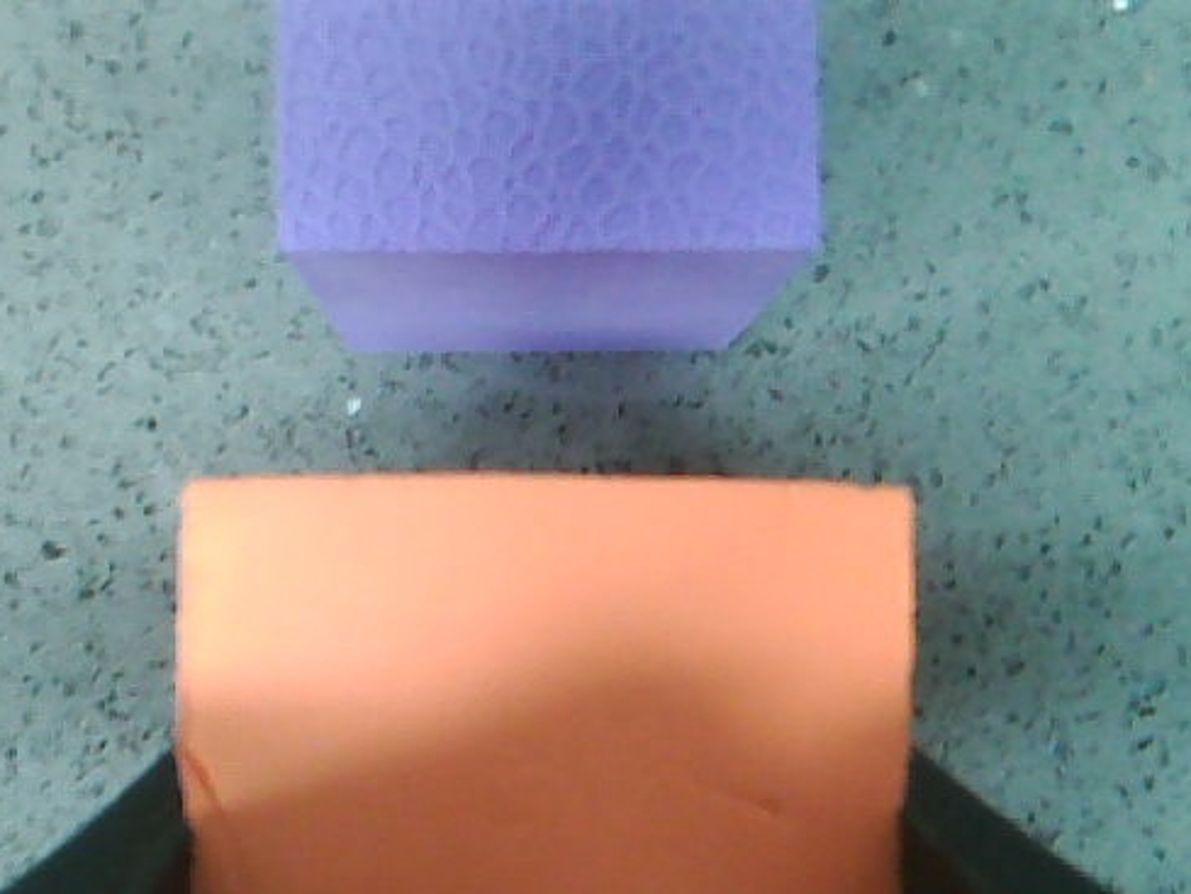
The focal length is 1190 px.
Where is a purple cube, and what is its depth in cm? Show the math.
Location: (515, 171)
Edges: (281, 175), (817, 175)
Size in the image = 817 - 281 = 536 px
True size ≈ 6.0 cm
Distance = focal length × true size / size in the image = 1190 × 6.0 / 536 = 13.3 cm
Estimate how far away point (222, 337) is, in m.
0.19
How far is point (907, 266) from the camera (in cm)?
19.3
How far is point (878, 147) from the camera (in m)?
0.19
